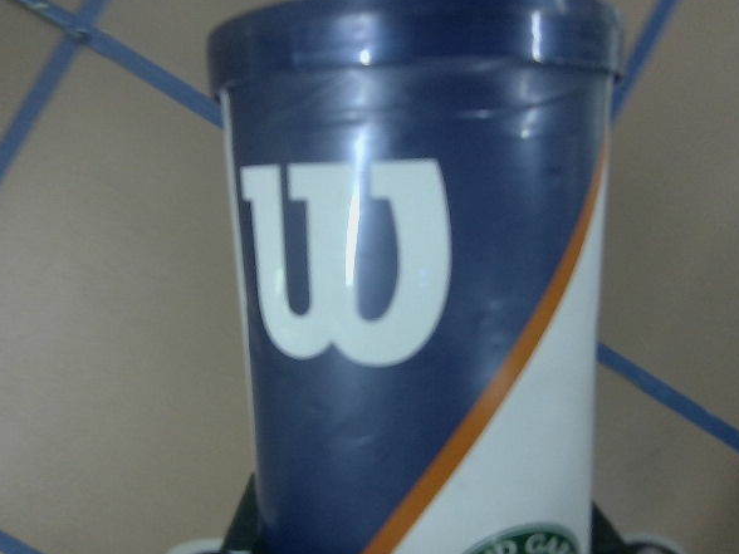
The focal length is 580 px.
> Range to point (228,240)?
It's 288 mm away.
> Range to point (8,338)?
It's 281 mm away.
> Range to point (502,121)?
It's 85 mm away.
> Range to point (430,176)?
It's 85 mm away.
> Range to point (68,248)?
It's 282 mm away.
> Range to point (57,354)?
It's 283 mm away.
